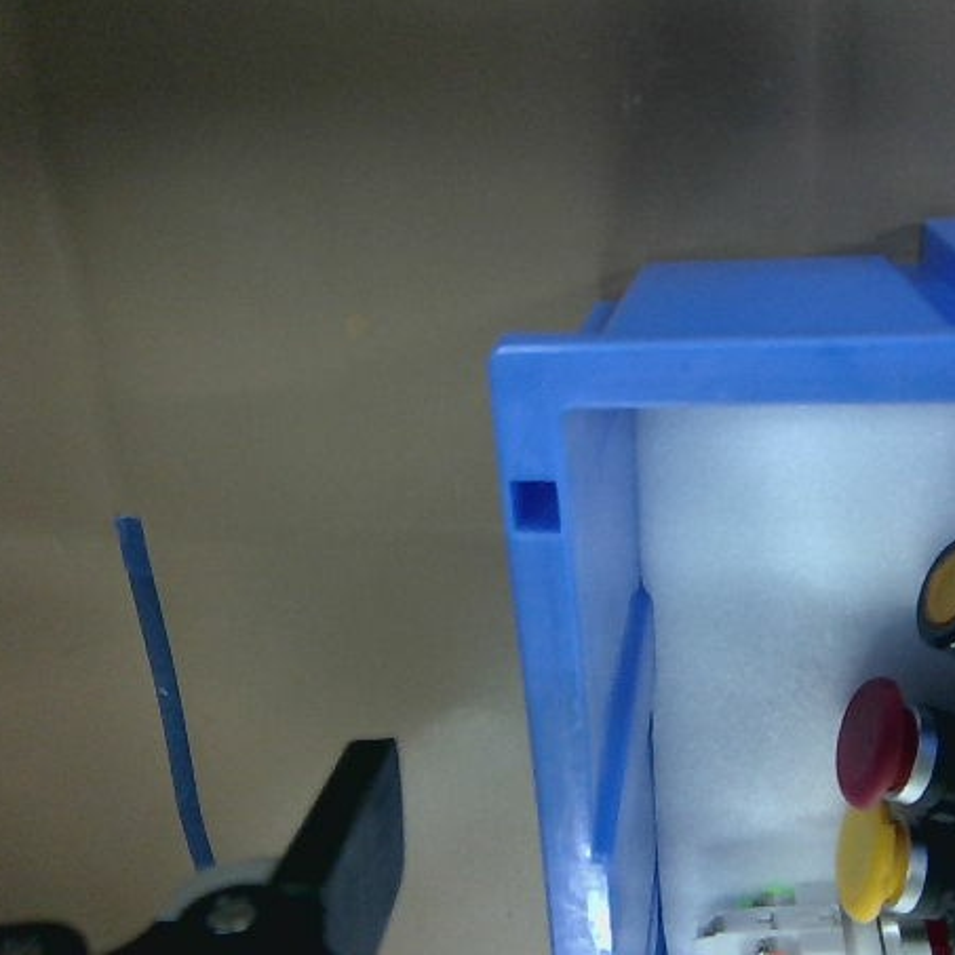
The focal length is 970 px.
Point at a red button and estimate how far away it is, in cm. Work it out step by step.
Pixel: (880, 738)
Opposite edges: (878, 679), (878, 802)
Apparent size = 802 - 679 = 123 px
Actual size ≈ 3.5 cm
Depth = focal length * actual size / apparent size = 970 * 3.5 / 123 = 27.6 cm
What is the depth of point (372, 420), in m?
0.319
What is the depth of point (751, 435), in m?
0.284
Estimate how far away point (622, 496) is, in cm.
25.3
